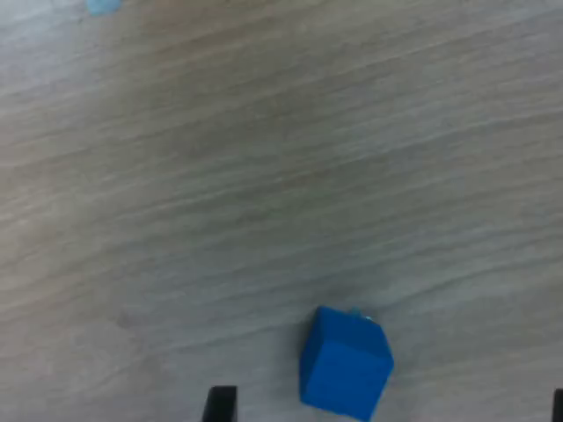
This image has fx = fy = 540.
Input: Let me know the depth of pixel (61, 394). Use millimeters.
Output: approximately 213 mm
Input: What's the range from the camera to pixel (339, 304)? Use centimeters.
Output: approximately 20.3 cm
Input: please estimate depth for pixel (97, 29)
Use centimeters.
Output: approximately 17.7 cm
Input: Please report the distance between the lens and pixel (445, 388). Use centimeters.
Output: approximately 21.2 cm
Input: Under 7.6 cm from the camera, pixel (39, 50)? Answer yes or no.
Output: no
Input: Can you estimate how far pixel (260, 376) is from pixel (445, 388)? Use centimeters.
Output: approximately 7.2 cm
